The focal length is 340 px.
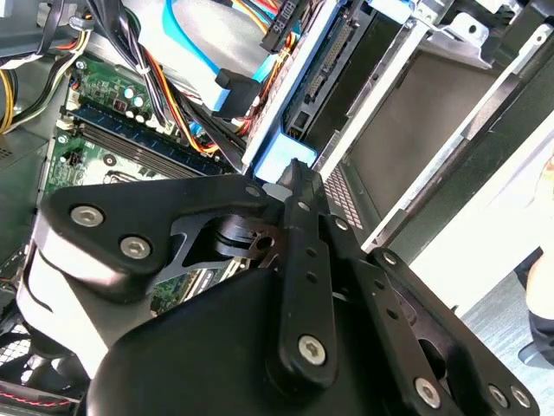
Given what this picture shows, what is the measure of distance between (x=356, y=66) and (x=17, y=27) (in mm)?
198

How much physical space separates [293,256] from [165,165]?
10.09 inches

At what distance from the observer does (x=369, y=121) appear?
1.034 ft

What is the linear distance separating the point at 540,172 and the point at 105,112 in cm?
42.6

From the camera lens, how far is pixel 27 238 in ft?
1.226

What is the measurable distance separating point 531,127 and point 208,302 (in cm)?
15.8

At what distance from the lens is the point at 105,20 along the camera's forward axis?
0.632ft

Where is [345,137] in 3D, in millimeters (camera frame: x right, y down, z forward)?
(35, -34, 171)

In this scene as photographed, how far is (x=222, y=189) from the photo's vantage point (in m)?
0.107

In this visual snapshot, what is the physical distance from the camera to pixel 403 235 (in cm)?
17.7

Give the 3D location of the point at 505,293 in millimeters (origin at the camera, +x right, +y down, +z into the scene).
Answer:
(1070, 406, 1576)

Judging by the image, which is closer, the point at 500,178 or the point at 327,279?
the point at 327,279

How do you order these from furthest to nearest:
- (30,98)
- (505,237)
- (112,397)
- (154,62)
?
(505,237), (30,98), (154,62), (112,397)

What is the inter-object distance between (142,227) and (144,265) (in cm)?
1.2

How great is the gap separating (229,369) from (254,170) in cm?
13.6

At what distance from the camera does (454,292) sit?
43.4 centimetres

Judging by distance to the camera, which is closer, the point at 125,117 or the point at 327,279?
the point at 327,279

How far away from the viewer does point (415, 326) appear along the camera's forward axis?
10.3 cm

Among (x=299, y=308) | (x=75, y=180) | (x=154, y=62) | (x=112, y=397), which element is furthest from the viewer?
(x=75, y=180)

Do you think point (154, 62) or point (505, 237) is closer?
point (154, 62)

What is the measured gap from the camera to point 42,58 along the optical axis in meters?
0.285

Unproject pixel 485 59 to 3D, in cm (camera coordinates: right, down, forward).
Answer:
(9.2, -6.4, 14.8)

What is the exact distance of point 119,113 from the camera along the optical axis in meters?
0.298
